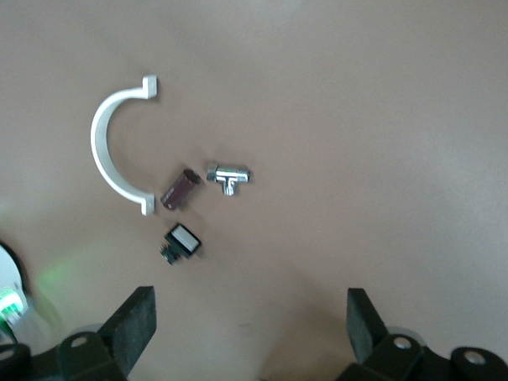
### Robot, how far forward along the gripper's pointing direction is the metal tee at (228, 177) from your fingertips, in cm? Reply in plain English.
The metal tee at (228, 177): 28.9 centimeters.

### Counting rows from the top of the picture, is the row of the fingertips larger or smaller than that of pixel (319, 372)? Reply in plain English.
The row number is smaller for the fingertips.

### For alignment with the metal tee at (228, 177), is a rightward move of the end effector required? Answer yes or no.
no

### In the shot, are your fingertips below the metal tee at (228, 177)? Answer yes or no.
Yes.

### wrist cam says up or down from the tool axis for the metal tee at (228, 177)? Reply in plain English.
It's up.

